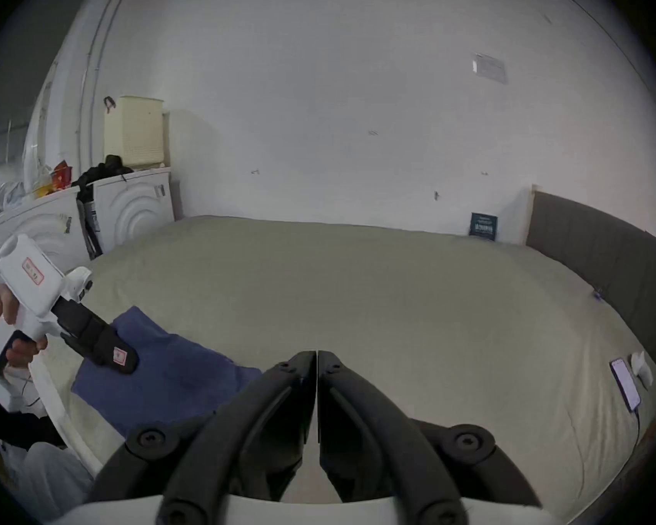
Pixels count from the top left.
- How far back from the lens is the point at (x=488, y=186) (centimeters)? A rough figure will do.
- 91cm
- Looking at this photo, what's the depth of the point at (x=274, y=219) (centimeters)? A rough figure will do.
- 120cm
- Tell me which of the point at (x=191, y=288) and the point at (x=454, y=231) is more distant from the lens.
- the point at (x=454, y=231)
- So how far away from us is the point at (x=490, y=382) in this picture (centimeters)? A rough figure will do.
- 25cm
